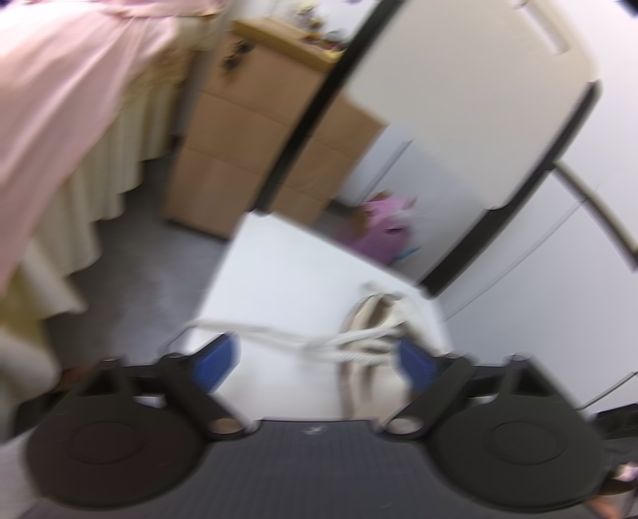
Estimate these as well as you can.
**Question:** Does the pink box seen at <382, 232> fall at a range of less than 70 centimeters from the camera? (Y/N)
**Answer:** N

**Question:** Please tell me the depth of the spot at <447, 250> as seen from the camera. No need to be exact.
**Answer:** 78 centimeters

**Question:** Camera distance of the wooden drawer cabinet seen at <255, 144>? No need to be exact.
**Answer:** 64 centimeters

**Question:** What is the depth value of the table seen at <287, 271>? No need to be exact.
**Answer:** 35 centimeters

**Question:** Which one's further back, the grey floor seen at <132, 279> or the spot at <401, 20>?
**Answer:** the grey floor seen at <132, 279>

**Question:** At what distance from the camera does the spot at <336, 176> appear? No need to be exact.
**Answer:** 72 centimeters

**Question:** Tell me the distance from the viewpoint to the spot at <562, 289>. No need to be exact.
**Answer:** 45 centimeters

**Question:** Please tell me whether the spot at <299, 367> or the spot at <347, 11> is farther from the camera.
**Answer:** the spot at <347, 11>

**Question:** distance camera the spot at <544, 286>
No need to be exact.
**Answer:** 49 centimeters

